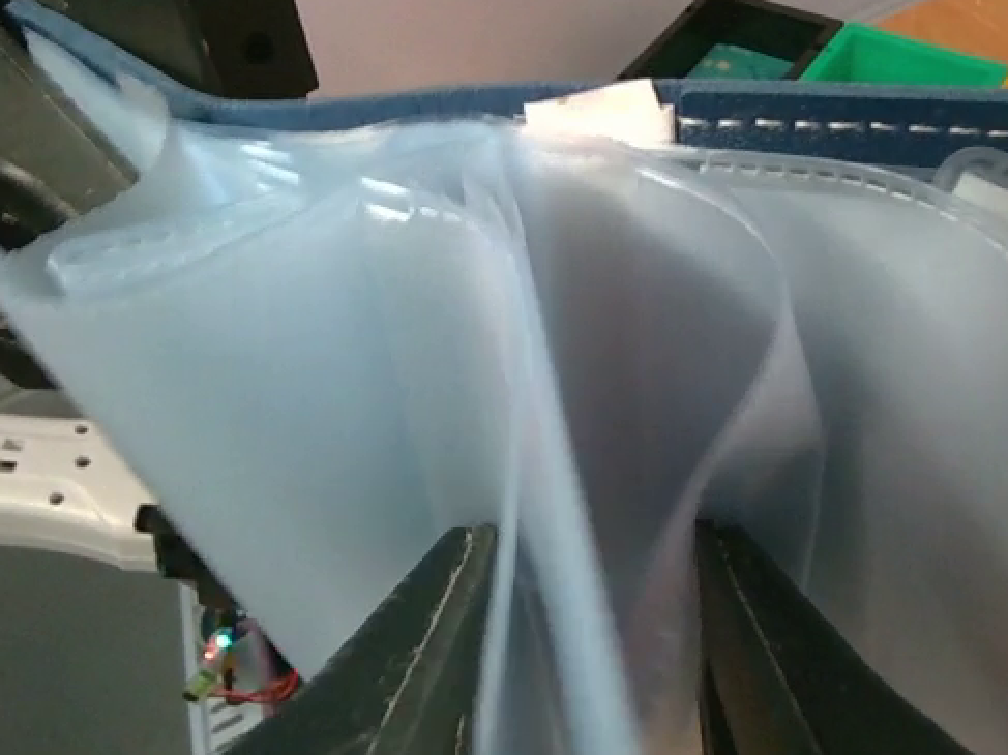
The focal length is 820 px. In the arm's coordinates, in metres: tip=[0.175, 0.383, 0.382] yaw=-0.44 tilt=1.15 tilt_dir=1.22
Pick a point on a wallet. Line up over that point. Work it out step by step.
Wallet: pixel (363, 327)
Going straight down, the gripper lands at: (595, 569)
Error right in the image ≈ -0.019 m
Error up in the image ≈ 0.017 m
Image right, in the arm's axes = (cos(yaw), sin(yaw)) = (cos(-0.44), sin(-0.44)) = (0.905, -0.426)
Image up, in the arm's axes = (-sin(yaw), cos(yaw)) = (0.426, 0.905)
Move = error right × image right + error up × image up = -0.019 × (0.905, -0.426) + 0.017 × (0.426, 0.905) = (-0.010, 0.023) m
Goal = tip + move = (0.175, 0.383) + (-0.010, 0.023) = (0.165, 0.406) m
Length of the move = √((-0.010)² + 0.023²) = 0.025 m
Lined up before the move (within 0.02 m)? 0.025 ≥ 0.02, so no
